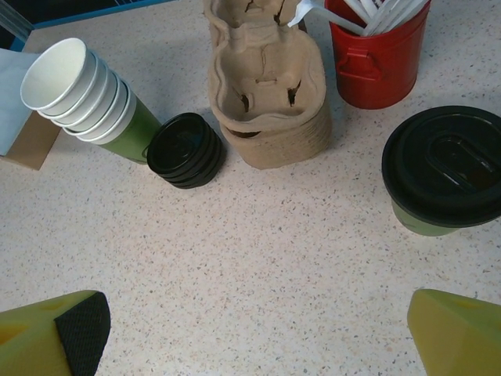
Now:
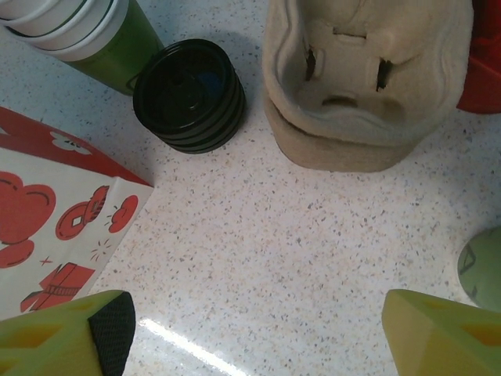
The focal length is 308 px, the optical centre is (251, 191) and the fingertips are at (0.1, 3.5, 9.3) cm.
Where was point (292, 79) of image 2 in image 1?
[231, 109]
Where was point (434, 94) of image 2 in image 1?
[312, 94]
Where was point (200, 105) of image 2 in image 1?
[190, 152]
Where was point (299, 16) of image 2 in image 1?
[224, 75]
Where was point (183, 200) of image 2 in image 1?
[193, 225]
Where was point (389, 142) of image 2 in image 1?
[292, 125]
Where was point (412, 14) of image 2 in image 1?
[295, 60]
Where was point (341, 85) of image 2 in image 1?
[268, 108]
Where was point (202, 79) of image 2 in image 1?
[191, 138]
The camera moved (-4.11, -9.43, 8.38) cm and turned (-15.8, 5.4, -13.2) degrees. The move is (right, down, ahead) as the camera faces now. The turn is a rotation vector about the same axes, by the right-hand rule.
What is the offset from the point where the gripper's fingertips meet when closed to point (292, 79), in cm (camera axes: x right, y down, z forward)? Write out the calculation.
In image 1: (231, 109)
Lens distortion: small
Corrected for the turn = (231, 109) rotated by (15.8, -5.4, 13.2) degrees = (230, 1)
Shift in y = 1 - 79 = -78 px
Pixels from centre = 1 - 191 = -190 px
Depth = (focal length * move down - pixels from centre * move ahead) / shift = (308 * (-9.43) - (-190) * 8.38) / (-78) = (-2904.44 - (-1592.2)) / (-78) = -1312.24 / (-78) = 16.8 cm
Right of the camera = (x - centre x) * depth / focal length = (292 - 251) * 16.8 / 308 = 2.2 cm
Down from the camera = (y - centre y) * depth / focal length = (79 - 191) * 16.8 / 308 = -6.1 cm
Offset = (right, down, depth) - fingertips = (2.2, -6.1, 16.8) - (0.1, 3.5, 9.3) = (2.1, -9.6, 7.5) cm
Between the fingers? no
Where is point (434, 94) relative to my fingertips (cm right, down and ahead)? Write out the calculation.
In image 1: (312, 94)
Lens distortion: small
Corrected for the turn = (312, 94) rotated by (15.8, -5.4, 13.2) degrees = (322, 9)
Shift in x = 322 - 434 = -112 px
Pixels from centre = 322 - 251 = 71 px
Depth = (focal length * move right - pixels from centre * move ahead) / shift = (308 * (-4.11) - 71 * 8.38) / (-112) = (-1265.88 - 594.98) / (-112) = -1860.86 / (-112) = 16.6 cm
Right of the camera ≈ 10.0 cm
Down from the camera ≈ -5.3 cm
Offset = (right, down, depth) - fingertips = (10.0, -5.3, 16.6) - (0.1, 3.5, 9.3) = (9.9, -8.8, 7.3) cm
Between the fingers? no
